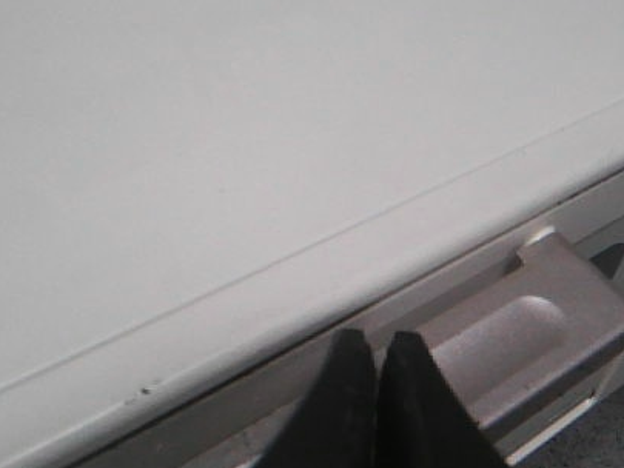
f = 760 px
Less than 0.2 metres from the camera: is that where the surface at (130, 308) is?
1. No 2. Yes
2.
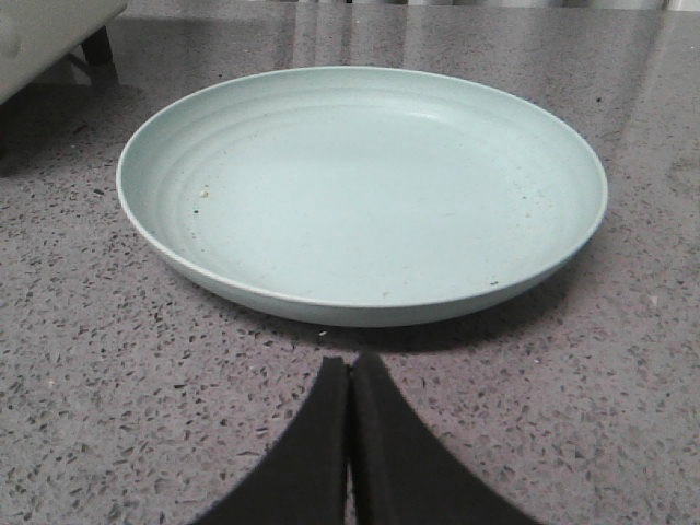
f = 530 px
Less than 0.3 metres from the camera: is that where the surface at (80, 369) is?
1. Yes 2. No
1.
